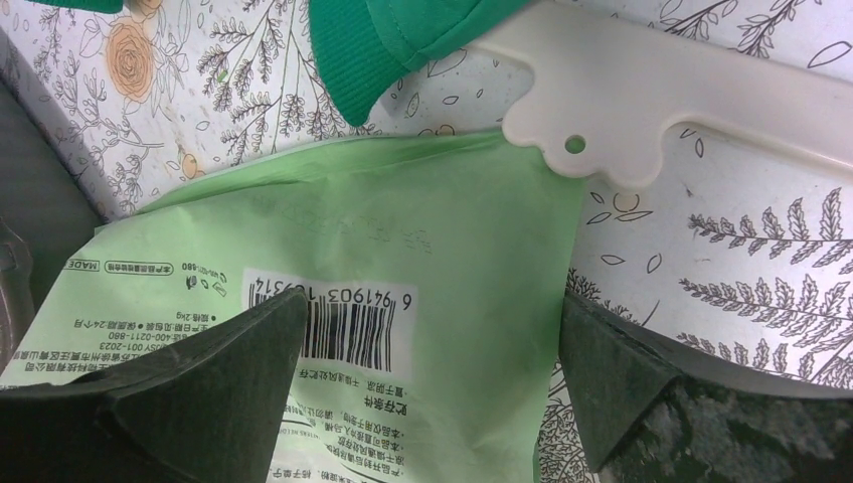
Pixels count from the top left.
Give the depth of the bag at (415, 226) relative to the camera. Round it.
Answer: ~15 cm
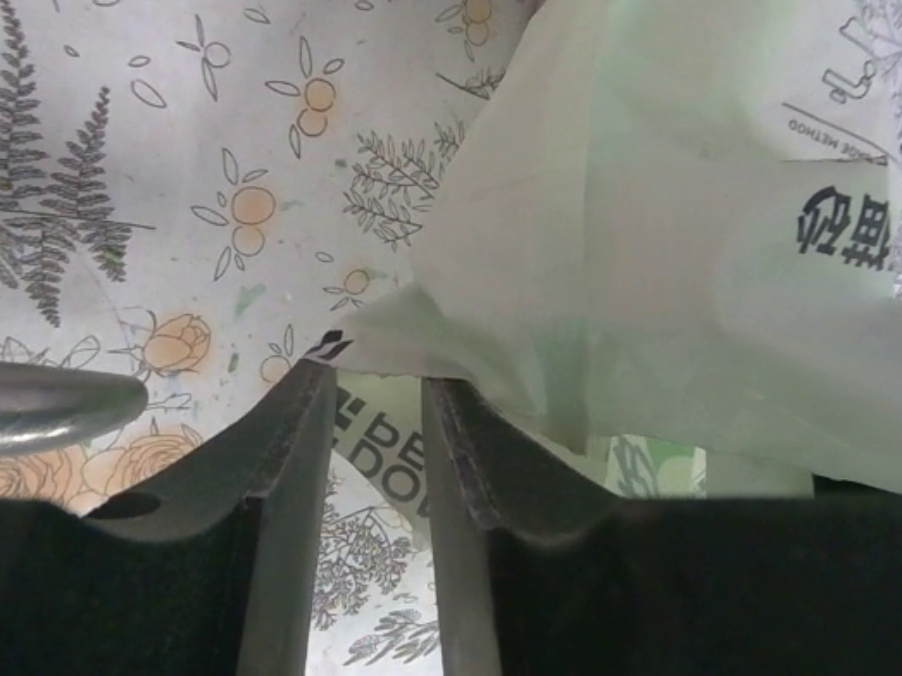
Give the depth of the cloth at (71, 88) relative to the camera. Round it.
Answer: ~18 cm
